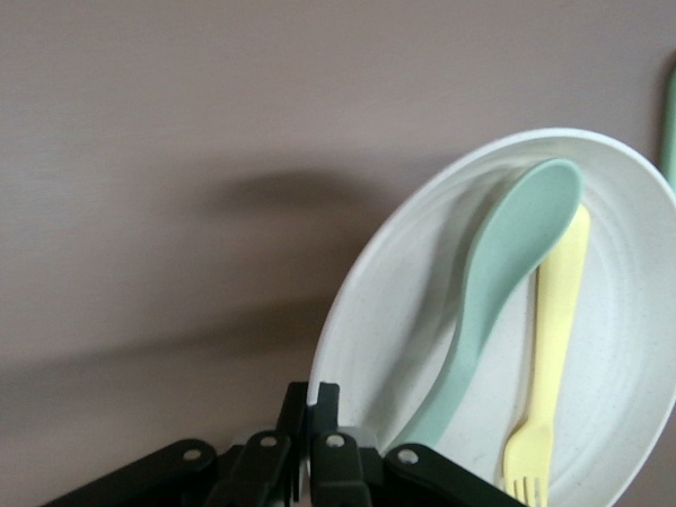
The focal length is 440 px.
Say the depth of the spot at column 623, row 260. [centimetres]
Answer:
20cm
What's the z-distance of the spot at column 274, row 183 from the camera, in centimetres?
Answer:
24cm
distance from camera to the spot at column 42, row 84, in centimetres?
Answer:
20cm
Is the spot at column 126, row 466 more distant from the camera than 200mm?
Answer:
no
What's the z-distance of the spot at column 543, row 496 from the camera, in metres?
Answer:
0.20m
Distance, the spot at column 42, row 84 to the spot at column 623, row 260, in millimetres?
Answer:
275mm
